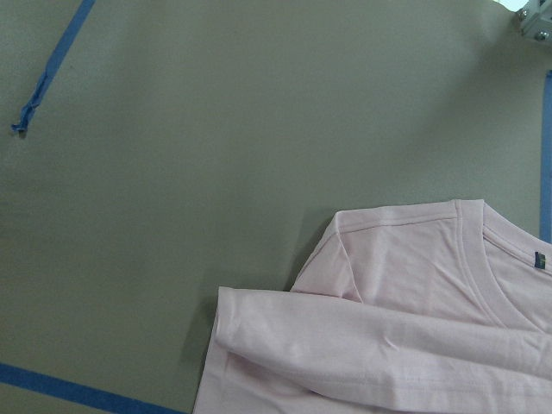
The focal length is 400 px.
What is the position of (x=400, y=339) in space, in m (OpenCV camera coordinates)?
(0.083, 0.087, 0.269)

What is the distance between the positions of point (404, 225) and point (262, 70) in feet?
0.546

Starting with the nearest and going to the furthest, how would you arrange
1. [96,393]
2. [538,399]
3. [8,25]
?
[96,393] → [538,399] → [8,25]

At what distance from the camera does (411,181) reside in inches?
12.17

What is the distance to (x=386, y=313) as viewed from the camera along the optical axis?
0.272 meters

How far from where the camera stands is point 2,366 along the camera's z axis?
0.237 meters

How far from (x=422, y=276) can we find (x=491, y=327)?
58 millimetres

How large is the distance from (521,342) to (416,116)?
0.185 m

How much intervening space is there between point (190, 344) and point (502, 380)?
209 millimetres

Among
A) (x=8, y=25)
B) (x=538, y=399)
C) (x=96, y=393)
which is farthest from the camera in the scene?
(x=8, y=25)

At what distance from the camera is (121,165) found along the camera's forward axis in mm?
285

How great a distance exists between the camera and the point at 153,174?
28.6cm

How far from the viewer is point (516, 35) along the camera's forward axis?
0.369 metres

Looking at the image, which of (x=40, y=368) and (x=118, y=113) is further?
(x=118, y=113)

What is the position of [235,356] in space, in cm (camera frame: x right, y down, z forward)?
(-2.6, 9.3, 25.3)

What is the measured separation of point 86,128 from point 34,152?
0.126 ft

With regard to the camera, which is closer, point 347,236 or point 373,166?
point 347,236

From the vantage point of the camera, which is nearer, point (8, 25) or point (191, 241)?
point (191, 241)

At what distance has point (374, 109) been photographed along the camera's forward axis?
0.326 meters

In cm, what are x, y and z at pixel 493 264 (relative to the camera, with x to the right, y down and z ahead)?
(16.0, 4.0, 29.5)

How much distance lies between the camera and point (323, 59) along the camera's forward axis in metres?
0.336

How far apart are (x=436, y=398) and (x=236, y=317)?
14.0 centimetres

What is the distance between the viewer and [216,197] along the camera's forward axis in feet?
0.938
